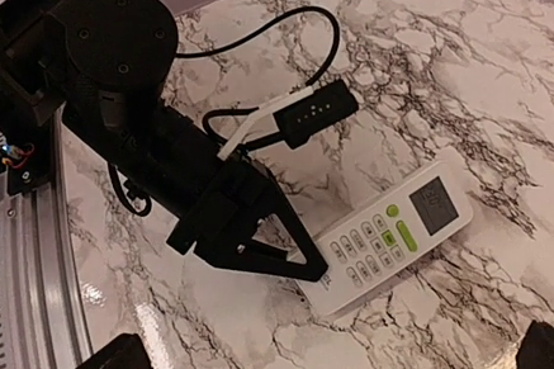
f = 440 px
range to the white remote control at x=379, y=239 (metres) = 0.30
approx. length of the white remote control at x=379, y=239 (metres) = 0.14
